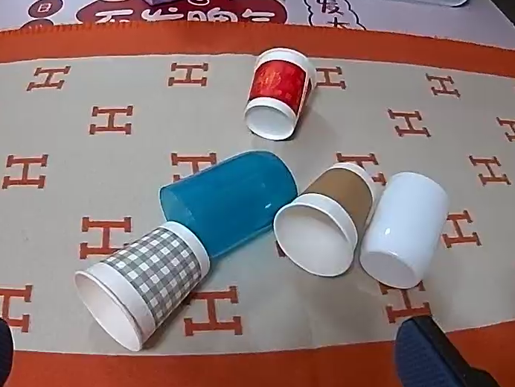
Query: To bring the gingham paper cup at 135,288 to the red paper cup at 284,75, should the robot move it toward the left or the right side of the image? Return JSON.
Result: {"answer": "right"}
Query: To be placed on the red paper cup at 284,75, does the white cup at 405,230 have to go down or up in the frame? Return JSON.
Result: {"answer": "up"}
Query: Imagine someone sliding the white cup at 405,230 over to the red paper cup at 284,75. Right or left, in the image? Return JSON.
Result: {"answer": "left"}
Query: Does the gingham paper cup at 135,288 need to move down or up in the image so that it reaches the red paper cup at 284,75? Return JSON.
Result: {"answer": "up"}
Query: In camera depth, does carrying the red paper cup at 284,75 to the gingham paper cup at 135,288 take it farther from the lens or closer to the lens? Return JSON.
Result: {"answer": "closer"}
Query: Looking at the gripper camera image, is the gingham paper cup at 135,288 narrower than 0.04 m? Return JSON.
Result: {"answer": false}
